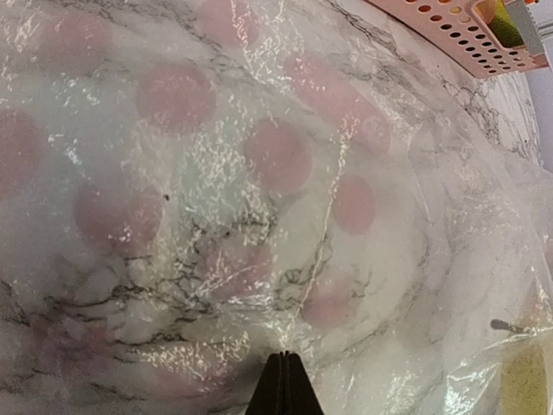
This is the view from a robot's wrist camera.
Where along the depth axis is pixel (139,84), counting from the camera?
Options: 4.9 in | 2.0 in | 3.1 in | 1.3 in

3.1 in

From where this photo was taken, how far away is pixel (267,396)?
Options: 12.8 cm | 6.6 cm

6.6 cm

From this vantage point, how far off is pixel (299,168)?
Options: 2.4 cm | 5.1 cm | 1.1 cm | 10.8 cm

10.8 cm

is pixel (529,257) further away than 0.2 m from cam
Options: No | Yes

Yes

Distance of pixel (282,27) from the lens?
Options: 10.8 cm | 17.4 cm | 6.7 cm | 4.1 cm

10.8 cm

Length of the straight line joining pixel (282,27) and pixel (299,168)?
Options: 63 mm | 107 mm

63 mm

